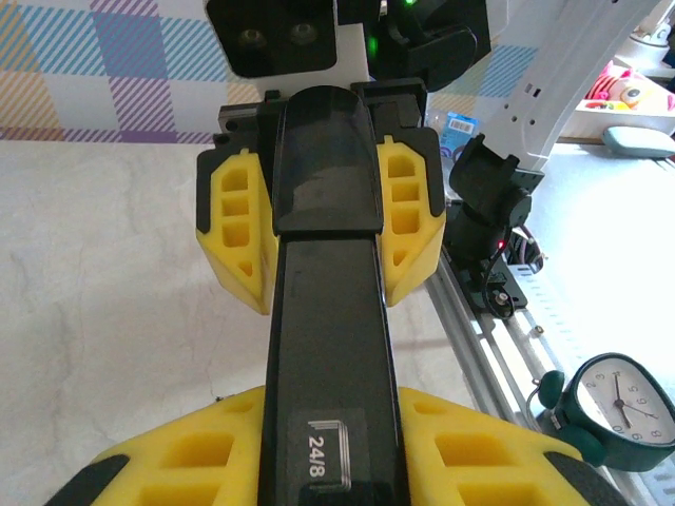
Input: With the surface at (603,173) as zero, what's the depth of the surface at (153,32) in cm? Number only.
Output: -16.3
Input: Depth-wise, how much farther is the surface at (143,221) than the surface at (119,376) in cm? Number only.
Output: 14.6
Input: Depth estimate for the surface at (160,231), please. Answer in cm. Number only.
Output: 50.1
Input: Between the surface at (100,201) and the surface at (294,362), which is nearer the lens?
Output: surface at (294,362)
